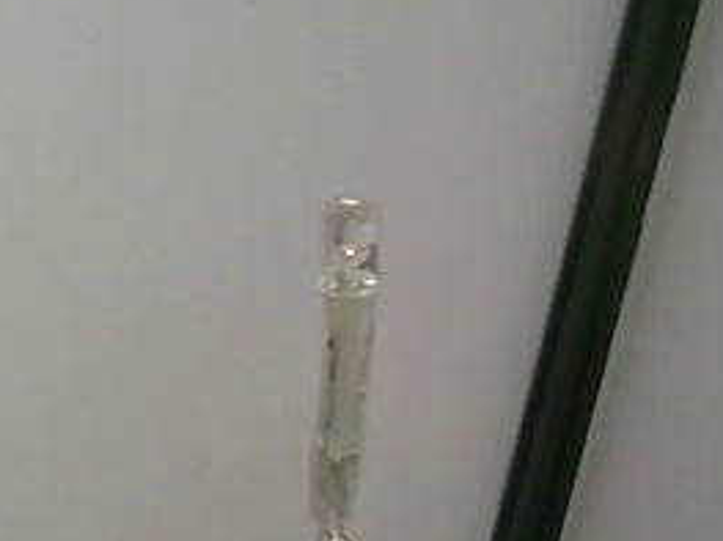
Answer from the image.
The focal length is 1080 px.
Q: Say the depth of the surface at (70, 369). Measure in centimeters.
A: Close to 52.9 cm.
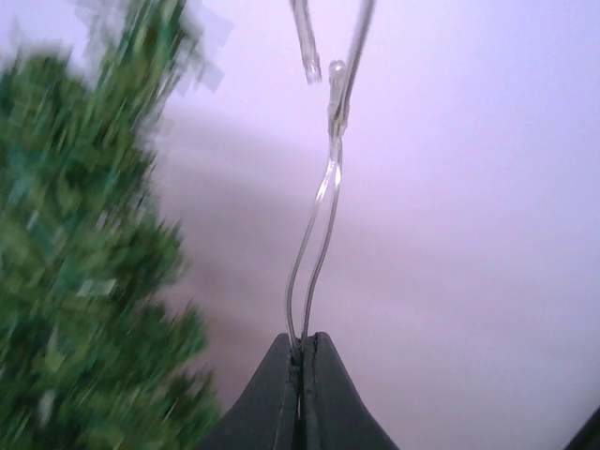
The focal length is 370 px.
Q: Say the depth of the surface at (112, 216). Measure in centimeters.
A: Close to 15.9 cm.
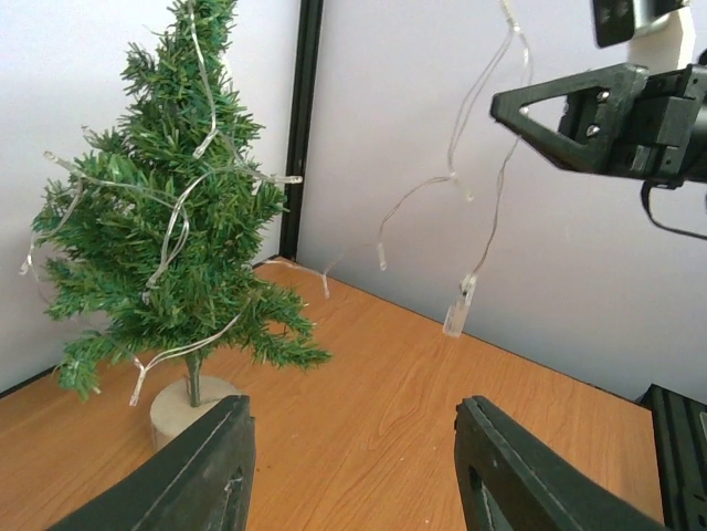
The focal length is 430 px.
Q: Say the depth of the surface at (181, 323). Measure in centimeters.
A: Close to 34.8 cm.
